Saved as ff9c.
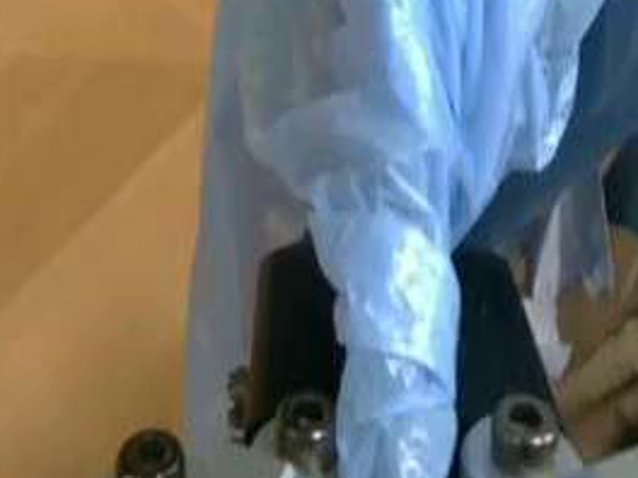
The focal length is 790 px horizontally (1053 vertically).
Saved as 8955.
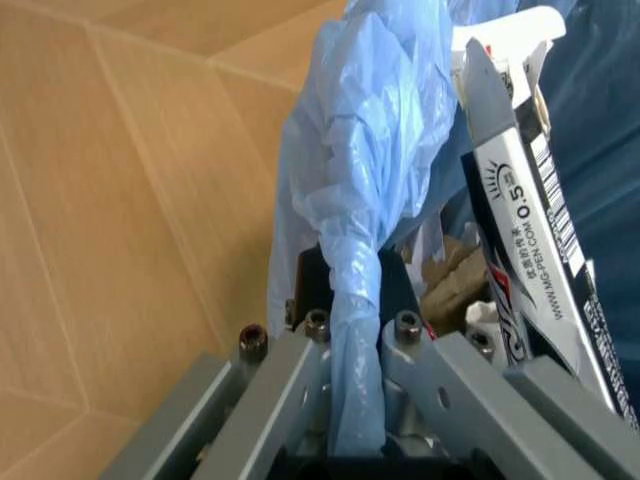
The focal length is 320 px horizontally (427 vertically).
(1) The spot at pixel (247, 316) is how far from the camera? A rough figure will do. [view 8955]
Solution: about 41 centimetres
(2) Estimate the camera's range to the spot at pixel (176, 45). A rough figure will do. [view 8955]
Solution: about 53 centimetres
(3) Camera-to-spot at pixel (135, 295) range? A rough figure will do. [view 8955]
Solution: about 40 centimetres
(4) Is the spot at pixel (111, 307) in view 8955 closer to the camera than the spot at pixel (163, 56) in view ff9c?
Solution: yes
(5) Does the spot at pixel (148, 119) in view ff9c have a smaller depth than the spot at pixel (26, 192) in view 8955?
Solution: no
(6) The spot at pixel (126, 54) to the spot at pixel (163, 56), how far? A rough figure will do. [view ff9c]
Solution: about 3 centimetres
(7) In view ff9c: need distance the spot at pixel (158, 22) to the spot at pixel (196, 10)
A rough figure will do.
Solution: about 4 centimetres
